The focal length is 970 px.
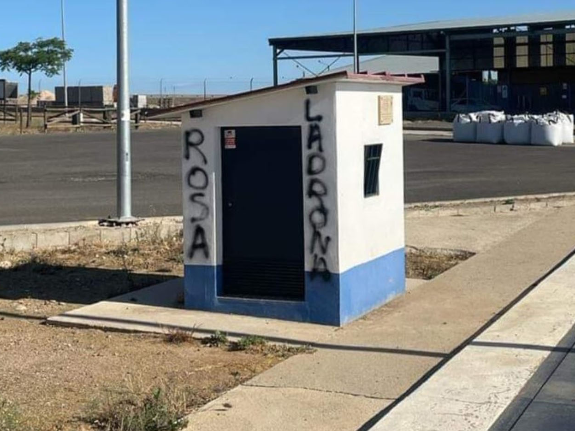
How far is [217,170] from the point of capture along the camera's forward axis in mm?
8467

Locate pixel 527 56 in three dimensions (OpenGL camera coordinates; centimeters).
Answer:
(1672, 1107, -6773)

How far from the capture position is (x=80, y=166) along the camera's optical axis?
86.9 feet

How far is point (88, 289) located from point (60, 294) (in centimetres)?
37

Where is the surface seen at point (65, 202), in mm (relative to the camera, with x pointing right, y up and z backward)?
(-3925, 228, -17163)

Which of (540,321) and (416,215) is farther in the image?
(416,215)

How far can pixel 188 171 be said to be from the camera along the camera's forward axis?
8.54 meters

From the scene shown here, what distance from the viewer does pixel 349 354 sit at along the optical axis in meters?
7.13

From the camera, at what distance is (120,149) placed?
12.4m

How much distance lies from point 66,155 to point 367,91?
24.3 meters

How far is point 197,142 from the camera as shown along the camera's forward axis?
27.9 feet

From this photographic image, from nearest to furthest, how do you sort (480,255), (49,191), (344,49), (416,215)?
1. (480,255)
2. (416,215)
3. (49,191)
4. (344,49)

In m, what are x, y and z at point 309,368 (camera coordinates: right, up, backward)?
(0.15, -1.06, -6.75)

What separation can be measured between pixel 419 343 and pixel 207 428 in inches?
101

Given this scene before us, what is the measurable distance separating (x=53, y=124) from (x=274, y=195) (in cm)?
4627

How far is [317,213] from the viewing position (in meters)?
8.03

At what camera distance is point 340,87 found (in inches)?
314

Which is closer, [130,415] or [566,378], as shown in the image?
[130,415]

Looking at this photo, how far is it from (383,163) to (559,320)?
209cm

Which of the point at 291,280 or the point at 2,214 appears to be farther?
the point at 2,214

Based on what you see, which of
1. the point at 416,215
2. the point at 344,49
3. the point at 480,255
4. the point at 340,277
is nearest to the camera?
the point at 340,277

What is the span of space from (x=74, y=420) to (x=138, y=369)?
121 centimetres

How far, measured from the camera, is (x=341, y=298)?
8025 millimetres
